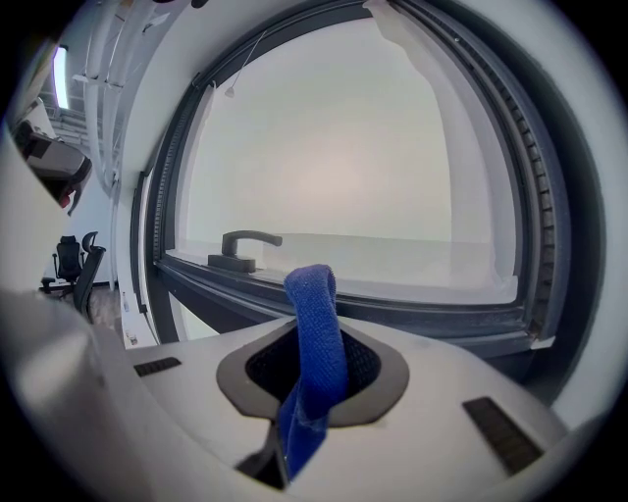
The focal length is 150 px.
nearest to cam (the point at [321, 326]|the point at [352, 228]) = point at [321, 326]
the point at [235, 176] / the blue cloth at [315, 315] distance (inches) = 12.2
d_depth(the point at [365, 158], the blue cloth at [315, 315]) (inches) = 3.3
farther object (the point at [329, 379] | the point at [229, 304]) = point at [229, 304]
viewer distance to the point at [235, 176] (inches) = 10.5
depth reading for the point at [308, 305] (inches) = 3.3
